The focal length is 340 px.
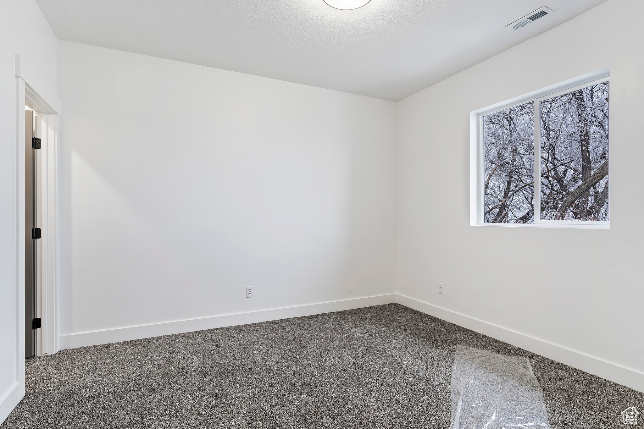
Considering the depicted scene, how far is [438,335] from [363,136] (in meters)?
2.44

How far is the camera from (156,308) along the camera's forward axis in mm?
3180

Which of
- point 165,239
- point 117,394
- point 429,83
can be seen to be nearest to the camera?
point 117,394

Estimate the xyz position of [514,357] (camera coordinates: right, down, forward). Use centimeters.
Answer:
(153, 114, 269)

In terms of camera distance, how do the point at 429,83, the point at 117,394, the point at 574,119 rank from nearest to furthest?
the point at 117,394 → the point at 574,119 → the point at 429,83

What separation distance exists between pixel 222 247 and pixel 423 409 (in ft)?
7.65

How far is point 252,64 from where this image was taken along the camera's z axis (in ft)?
11.0

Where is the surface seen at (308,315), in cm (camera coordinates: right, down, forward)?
(-15, 115, 383)

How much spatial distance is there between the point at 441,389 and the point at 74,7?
3.68 m

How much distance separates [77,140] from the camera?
2.92 meters

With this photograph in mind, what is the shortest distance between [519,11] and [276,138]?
240cm

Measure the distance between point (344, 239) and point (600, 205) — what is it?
2439mm

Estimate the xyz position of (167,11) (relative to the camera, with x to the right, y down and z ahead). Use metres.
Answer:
(-1.14, -1.50, 2.50)

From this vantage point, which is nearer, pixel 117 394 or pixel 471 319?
pixel 117 394

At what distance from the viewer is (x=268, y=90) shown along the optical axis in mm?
3684

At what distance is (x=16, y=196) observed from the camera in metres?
2.05

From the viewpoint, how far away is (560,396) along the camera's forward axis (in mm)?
2090

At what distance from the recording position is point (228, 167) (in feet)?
11.4

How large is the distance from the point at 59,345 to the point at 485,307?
3.80 meters

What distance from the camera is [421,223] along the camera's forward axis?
4039 mm

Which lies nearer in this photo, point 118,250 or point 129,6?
point 129,6

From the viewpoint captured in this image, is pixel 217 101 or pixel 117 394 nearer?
pixel 117 394

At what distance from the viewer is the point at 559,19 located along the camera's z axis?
2.54 meters
